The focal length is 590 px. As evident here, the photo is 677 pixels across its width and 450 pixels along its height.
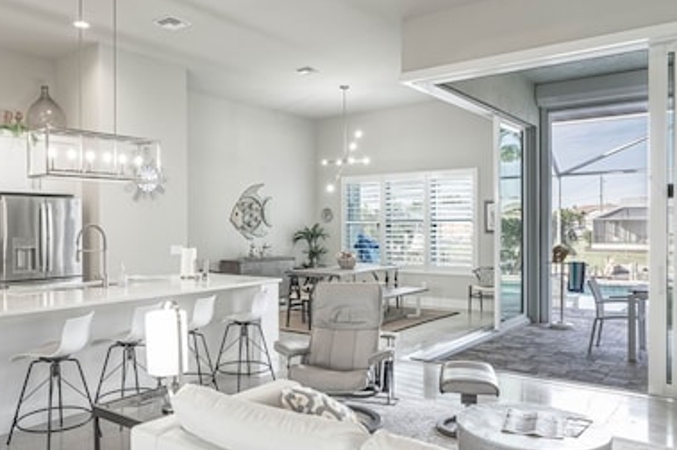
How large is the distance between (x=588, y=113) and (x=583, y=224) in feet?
10.8

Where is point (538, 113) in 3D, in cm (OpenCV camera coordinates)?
(301, -166, 893)

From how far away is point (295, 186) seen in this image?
11.4 m

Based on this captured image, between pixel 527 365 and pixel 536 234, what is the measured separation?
3282mm

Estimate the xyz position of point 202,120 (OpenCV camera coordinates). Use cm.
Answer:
(-214, -164, 954)

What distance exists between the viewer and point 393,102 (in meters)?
10.3

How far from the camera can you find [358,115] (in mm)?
11228

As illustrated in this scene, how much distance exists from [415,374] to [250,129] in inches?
242

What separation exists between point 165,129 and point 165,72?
704 millimetres

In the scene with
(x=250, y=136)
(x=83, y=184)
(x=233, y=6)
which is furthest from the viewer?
(x=250, y=136)

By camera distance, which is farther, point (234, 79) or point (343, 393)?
point (234, 79)

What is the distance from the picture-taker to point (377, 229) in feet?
36.3

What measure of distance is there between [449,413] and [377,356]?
75cm

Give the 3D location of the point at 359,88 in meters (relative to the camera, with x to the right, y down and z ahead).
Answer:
(0.33, -2.06, 9.11)

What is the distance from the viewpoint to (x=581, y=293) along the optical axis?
11.1 metres

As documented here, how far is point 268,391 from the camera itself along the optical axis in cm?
258

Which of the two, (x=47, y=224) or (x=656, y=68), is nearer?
(x=656, y=68)

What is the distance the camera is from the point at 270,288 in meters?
5.89

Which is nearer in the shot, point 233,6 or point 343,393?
point 343,393

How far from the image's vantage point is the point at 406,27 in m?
5.95

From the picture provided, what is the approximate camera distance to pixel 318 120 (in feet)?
38.6

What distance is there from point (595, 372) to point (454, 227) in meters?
4.77

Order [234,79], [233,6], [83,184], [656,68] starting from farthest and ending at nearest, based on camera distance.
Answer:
1. [234,79]
2. [83,184]
3. [233,6]
4. [656,68]
